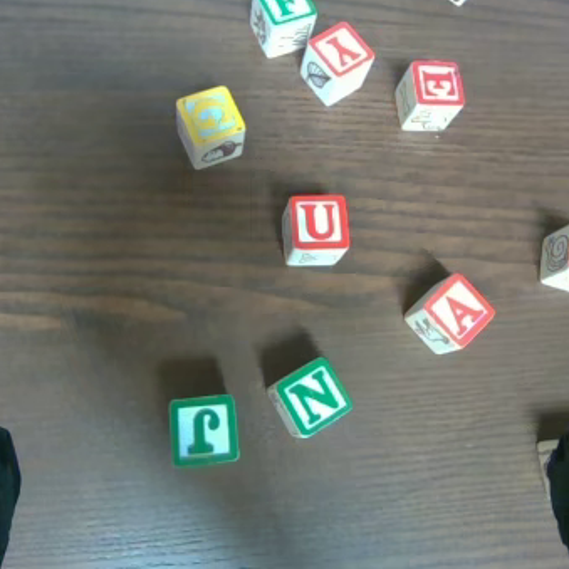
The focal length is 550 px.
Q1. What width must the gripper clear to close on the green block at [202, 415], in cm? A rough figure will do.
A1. It's about 3 cm across.

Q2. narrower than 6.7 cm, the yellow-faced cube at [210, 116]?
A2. Yep.

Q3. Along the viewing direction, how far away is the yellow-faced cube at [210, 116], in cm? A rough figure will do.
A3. Roughly 30 cm.

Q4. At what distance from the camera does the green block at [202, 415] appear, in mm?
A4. Roughly 253 mm.

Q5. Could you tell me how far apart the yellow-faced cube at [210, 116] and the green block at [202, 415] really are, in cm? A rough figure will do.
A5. Just about 16 cm.

